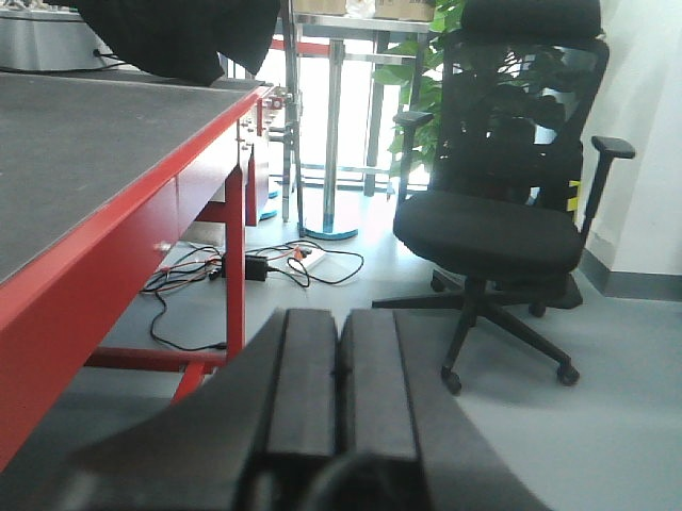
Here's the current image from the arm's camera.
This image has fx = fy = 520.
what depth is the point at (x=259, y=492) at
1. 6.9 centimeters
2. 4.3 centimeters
1. 6.9 centimeters
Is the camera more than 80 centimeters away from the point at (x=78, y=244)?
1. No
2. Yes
1. No
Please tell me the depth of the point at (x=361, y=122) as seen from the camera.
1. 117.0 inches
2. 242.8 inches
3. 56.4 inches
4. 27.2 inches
1. 117.0 inches
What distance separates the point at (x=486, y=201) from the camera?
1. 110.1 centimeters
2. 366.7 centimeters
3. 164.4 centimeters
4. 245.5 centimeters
3. 164.4 centimeters
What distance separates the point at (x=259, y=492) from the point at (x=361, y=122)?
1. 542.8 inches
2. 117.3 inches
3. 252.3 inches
2. 117.3 inches
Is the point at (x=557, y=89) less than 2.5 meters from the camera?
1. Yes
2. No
1. Yes
